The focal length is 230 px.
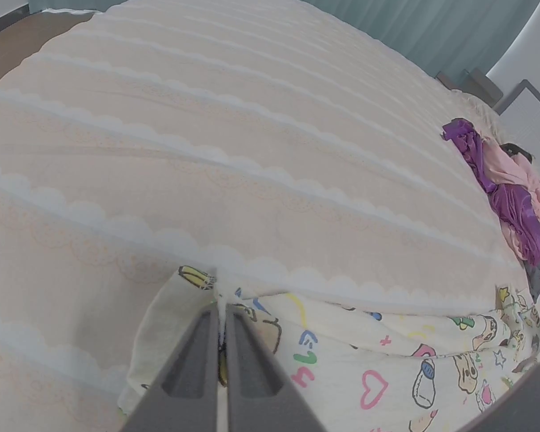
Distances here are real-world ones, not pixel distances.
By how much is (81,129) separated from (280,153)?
166 mm

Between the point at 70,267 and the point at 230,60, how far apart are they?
28.4 centimetres

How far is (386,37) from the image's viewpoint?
1195 millimetres

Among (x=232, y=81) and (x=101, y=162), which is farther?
(x=232, y=81)

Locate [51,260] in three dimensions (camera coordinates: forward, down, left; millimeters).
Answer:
(89, 28, 115)

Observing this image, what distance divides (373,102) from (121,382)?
456 mm

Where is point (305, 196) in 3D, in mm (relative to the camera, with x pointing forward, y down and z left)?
(186, -15, -28)

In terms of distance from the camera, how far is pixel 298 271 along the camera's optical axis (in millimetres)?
152

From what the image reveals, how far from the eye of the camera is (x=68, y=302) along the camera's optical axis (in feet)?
0.281

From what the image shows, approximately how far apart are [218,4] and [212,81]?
14.36 inches

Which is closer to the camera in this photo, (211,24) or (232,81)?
(232,81)

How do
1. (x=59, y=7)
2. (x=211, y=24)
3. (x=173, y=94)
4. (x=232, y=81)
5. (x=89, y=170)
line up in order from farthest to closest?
(x=59, y=7), (x=211, y=24), (x=232, y=81), (x=173, y=94), (x=89, y=170)

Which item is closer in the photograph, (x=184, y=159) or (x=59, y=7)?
(x=184, y=159)

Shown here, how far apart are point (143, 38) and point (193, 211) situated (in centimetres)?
26.1

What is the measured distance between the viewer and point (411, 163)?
302 millimetres

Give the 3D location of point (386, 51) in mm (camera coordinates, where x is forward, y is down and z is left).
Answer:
(782, -649, -515)

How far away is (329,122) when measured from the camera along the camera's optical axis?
26.0cm

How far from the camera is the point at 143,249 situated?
11.6cm

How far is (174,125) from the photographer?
0.167 m

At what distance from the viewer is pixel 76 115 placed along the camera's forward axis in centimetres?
13.1

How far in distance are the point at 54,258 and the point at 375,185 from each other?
0.273 metres

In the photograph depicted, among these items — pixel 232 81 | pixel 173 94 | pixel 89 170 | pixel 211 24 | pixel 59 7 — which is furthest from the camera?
pixel 59 7

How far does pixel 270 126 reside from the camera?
21.1 cm
